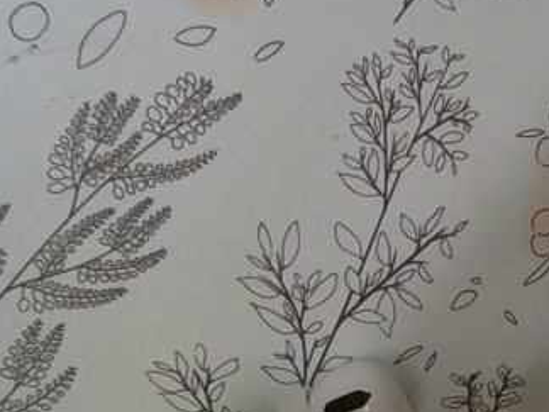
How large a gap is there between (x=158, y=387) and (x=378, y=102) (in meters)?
0.062

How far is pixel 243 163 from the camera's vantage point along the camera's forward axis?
0.113m

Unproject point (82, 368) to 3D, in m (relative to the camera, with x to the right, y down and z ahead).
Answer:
(-0.033, 0.028, 0.117)

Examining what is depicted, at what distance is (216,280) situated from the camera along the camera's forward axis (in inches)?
4.53

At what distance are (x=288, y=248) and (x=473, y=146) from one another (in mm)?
37

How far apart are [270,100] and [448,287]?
1.79 inches

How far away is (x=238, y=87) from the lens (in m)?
0.111

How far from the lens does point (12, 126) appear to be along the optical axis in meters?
0.111

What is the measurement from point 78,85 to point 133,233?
0.025 m

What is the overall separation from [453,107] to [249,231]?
4.1 cm

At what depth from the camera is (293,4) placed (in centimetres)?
10.9

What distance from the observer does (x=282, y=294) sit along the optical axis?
11.6cm

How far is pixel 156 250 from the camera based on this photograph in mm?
114

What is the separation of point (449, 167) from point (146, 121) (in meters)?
0.052

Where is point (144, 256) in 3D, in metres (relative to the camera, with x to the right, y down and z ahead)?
(-0.022, 0.009, 0.114)

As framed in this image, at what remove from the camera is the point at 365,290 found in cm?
11.6

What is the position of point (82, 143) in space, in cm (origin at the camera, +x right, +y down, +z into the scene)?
(-3.1, -1.0, 11.2)

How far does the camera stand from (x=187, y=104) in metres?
0.111
